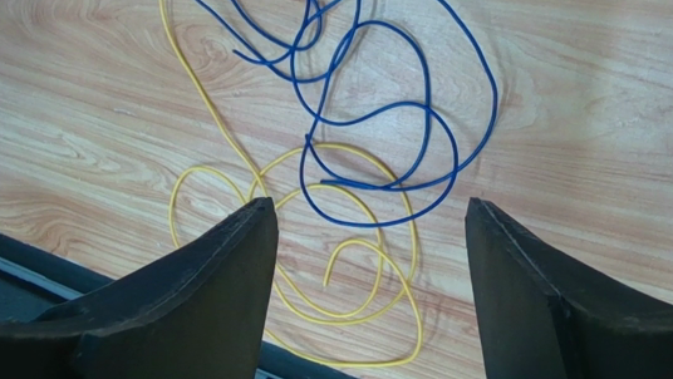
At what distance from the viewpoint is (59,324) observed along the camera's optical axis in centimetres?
6.6

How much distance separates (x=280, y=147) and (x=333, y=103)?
41 mm

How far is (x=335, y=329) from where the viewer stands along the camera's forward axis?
0.310m

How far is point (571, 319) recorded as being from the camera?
6.7 centimetres

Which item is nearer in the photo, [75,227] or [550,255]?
[550,255]

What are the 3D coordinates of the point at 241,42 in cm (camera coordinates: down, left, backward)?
(-7.7, 4.9, -28.0)

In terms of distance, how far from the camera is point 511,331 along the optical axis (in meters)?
0.096

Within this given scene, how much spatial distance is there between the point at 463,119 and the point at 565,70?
1.92 inches

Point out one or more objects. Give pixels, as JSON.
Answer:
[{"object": "blue cable", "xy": [396, 73]}]

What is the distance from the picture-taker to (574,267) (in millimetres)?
91

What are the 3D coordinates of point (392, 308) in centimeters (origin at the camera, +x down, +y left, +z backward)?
(6.2, -3.0, -28.9)

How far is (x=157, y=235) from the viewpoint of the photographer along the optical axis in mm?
348

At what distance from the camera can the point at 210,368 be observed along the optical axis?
0.306ft

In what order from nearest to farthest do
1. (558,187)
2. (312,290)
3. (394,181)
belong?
1. (558,187)
2. (394,181)
3. (312,290)

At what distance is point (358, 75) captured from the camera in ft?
0.848

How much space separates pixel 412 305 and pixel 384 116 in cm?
9.9

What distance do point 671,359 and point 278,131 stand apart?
0.831 ft

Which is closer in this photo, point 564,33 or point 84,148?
point 564,33
